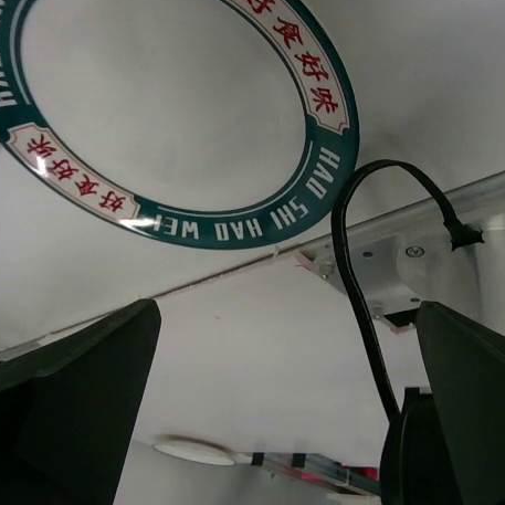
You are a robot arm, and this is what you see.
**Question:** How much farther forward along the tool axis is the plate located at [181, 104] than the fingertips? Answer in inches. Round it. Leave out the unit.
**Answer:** 4

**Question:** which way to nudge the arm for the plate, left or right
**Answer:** left

